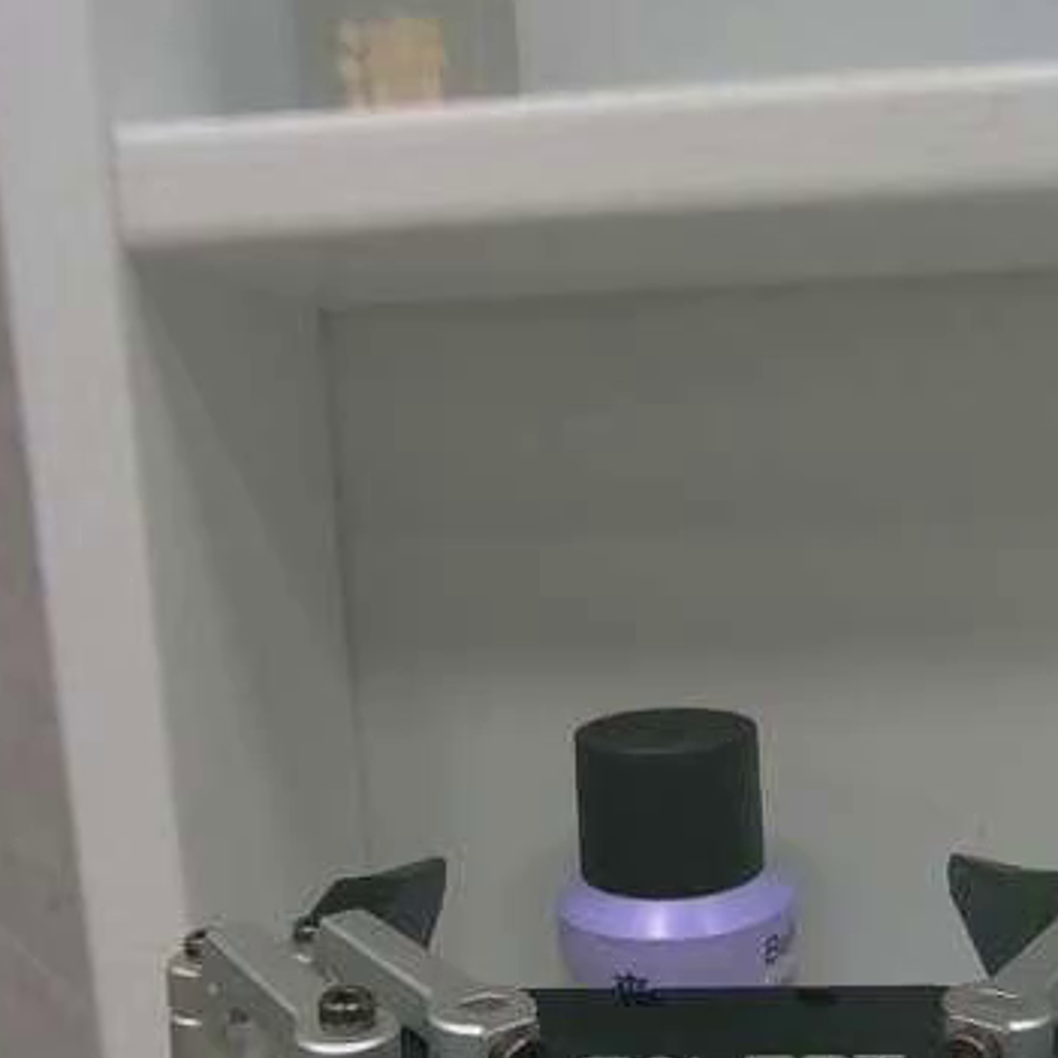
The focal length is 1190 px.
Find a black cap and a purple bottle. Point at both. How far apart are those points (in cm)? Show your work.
Black cap: pixel (667, 776), depth ≈ 20.8 cm
Purple bottle: pixel (673, 905), depth ≈ 21.0 cm
Difference in the image plane ≈ 2.3 cm
Depth difference = 21.0 - 20.8 = 0.2 cm
Total distance = √(difference in the image plane² + depth difference²) = √(2.3² + 0.2²) = 2.3 cm
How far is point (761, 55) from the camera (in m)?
0.254
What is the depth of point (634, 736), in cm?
21.6
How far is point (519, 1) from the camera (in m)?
0.256
